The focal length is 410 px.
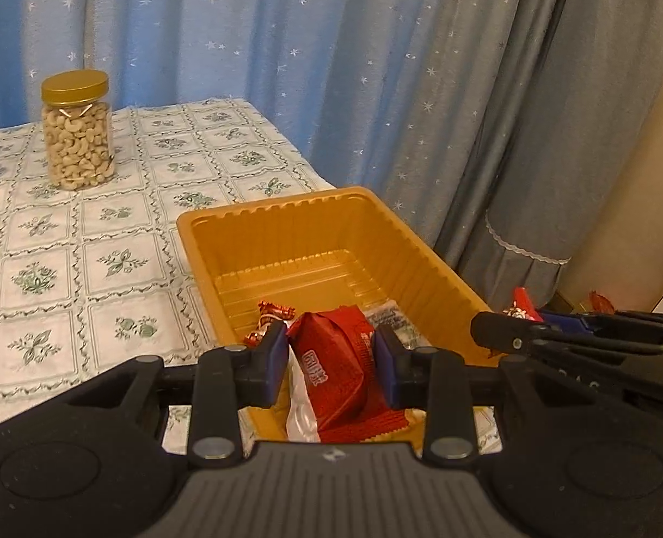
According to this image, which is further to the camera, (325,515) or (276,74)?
(276,74)

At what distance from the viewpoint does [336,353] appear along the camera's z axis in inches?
5.50

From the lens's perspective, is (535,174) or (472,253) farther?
(472,253)

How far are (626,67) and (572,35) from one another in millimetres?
182

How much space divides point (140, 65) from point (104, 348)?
64.7 cm

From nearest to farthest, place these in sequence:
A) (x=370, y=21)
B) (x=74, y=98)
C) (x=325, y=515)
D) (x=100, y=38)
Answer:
1. (x=325, y=515)
2. (x=74, y=98)
3. (x=100, y=38)
4. (x=370, y=21)

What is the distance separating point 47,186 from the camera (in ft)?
1.460

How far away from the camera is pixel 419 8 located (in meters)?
0.884

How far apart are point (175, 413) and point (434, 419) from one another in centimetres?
26.3

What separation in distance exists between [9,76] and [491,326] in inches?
34.23

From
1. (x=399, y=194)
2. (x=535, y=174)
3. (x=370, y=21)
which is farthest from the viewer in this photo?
(x=399, y=194)

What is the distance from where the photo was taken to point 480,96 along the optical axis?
3.657 ft

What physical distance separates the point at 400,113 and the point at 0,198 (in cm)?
106.4

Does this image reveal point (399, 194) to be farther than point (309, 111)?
Yes

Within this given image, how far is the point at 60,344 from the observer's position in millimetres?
294

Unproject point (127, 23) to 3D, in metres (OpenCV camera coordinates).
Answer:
(-0.399, -0.465, 0.607)

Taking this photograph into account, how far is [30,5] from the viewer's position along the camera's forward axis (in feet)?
1.427

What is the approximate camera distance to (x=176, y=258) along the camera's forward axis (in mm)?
403

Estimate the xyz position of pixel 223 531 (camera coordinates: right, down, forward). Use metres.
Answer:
(-0.014, 0.036, 0.045)

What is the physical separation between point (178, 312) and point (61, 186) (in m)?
0.283

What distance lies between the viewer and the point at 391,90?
1042mm

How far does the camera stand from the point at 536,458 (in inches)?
2.19

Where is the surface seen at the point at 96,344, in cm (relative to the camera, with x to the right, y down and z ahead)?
(-20.1, 6.9, 30.6)
